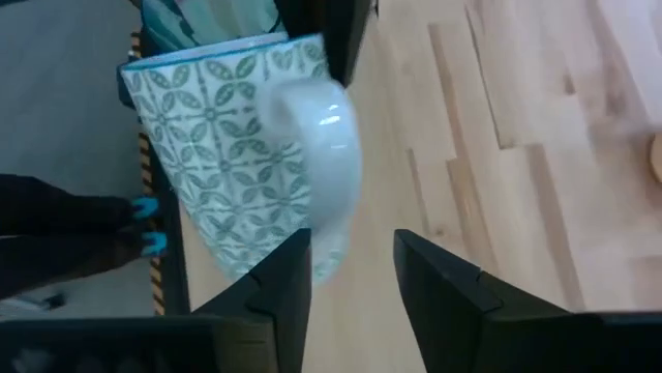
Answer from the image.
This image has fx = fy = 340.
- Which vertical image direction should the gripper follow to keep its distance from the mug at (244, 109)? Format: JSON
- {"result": "down"}
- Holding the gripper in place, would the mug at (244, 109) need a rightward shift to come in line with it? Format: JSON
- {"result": true}
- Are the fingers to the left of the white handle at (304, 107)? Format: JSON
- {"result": false}
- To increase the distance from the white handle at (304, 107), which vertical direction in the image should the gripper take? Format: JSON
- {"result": "down"}
